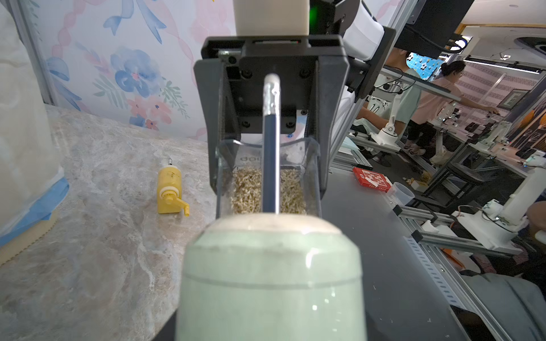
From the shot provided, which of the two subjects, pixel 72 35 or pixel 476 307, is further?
pixel 72 35

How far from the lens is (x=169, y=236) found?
386 mm

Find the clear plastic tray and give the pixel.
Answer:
(308, 160)

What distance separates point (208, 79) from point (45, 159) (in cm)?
34.5

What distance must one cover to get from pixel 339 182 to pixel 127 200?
0.66 meters

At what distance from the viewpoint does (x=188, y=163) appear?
1.854 ft

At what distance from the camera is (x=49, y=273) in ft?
0.95

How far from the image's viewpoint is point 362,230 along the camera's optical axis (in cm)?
56.4

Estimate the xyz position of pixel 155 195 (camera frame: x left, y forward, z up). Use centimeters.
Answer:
(26.8, 45.0, -4.9)

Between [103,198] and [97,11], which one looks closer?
[103,198]

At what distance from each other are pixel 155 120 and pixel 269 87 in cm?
72.8

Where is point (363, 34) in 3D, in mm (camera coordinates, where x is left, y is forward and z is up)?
(-155, 313, 213)

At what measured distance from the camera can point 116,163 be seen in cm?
48.8

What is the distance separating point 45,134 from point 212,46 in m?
0.33

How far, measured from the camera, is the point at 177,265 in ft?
1.15

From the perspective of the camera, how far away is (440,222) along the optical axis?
708 mm

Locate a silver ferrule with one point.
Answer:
(271, 148)

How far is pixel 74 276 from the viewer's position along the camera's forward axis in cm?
29.4

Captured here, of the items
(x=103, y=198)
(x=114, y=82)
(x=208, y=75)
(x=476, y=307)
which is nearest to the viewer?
(x=208, y=75)
